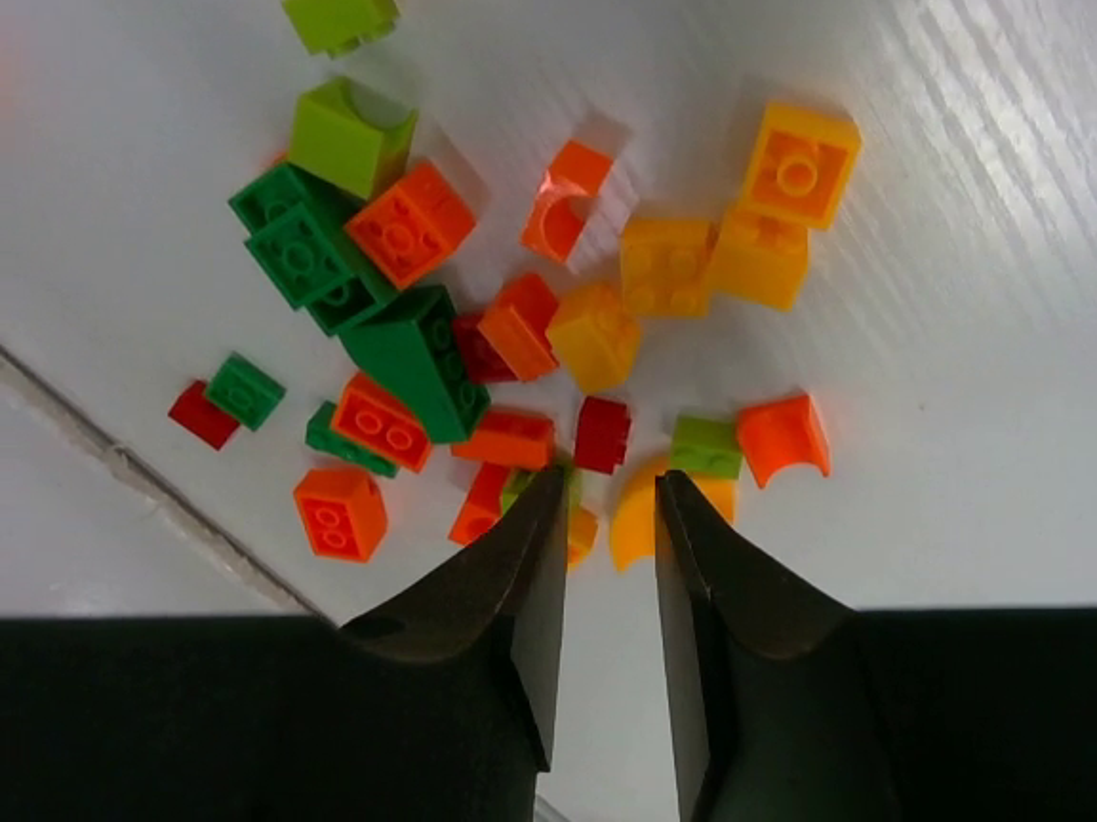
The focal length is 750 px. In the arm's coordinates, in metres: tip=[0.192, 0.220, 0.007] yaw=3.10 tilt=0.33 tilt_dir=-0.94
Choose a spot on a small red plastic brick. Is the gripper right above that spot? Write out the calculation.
Small red plastic brick: at (193, 411)
Where the gripper would land: (630, 416)
Gap right in the picture ≈ -0.113 m
Gap up in the picture ≈ -0.013 m
Picture right, in the arm's axes = (cos(yaw), sin(yaw)) = (cos(3.10), sin(3.10)) = (-0.999, 0.042)
Picture up, in the arm's axes = (-sin(yaw), cos(yaw)) = (-0.042, -0.999)
Move = gap right * picture right + gap up * picture up = -0.113 * (-0.999, 0.042) + (-0.013) * (-0.042, -0.999) = (0.113, 0.008) m
Target = tip + move = (0.192, 0.220) + (0.113, 0.008) = (0.305, 0.228) m
Distance to move = sqrt(0.113^2 + 0.008^2) = 0.113 m
Lined up (within 0.02 m)? 0.113 >= 0.02, so no
